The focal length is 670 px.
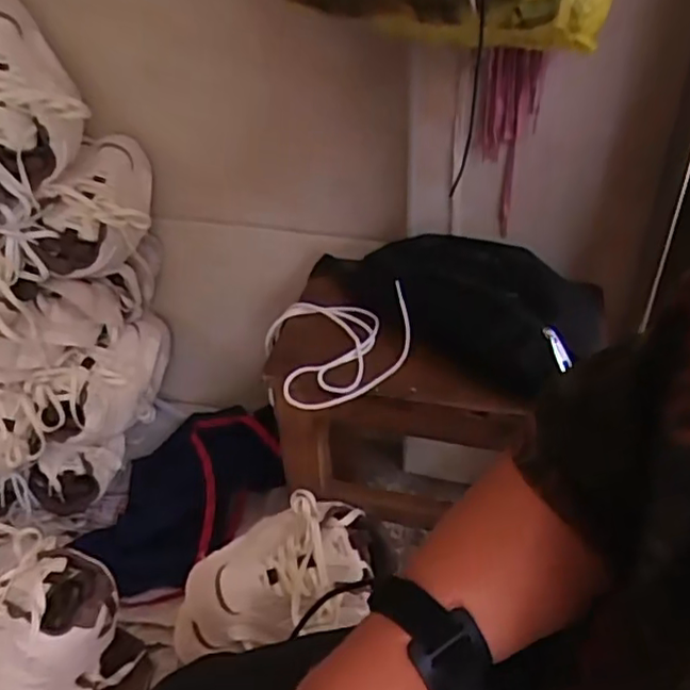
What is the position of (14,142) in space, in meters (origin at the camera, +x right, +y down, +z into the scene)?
(-0.383, -0.235, 0.781)

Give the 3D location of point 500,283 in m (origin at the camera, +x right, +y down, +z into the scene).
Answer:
(0.151, -0.059, 0.654)

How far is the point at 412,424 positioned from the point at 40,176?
0.54 m

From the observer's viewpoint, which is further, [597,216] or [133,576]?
[133,576]

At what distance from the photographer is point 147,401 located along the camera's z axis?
998 mm

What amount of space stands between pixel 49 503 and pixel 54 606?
0.767 feet

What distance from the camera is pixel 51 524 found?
95.5cm

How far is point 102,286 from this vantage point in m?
0.94

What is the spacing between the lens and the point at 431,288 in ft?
2.15

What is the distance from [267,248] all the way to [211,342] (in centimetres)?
27.2

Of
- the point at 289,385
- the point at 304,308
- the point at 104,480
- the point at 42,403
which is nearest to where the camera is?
the point at 289,385

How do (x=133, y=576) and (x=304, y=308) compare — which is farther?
(x=133, y=576)

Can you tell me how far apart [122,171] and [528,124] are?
1.713 feet

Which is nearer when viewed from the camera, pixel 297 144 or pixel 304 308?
pixel 304 308

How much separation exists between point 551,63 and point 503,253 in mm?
182

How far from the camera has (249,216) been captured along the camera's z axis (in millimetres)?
942

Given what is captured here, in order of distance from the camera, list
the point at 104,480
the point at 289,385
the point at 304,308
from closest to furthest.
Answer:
the point at 289,385 → the point at 304,308 → the point at 104,480

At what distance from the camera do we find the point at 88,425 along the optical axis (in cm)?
90.4

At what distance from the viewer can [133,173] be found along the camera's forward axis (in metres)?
0.91

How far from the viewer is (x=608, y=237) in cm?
77.6

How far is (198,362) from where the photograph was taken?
1195 millimetres

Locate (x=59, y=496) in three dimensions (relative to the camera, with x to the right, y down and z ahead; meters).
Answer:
(-0.397, 0.211, 0.936)

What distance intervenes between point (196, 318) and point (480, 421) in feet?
2.14
